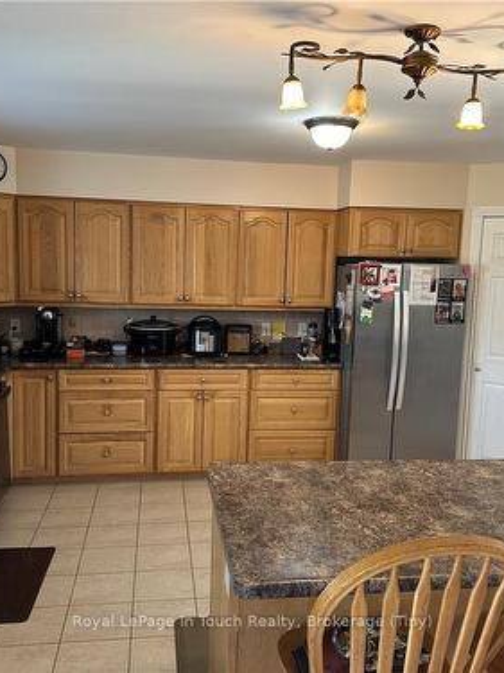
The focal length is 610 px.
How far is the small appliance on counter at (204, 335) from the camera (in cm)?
464.1
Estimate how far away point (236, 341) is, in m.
4.77
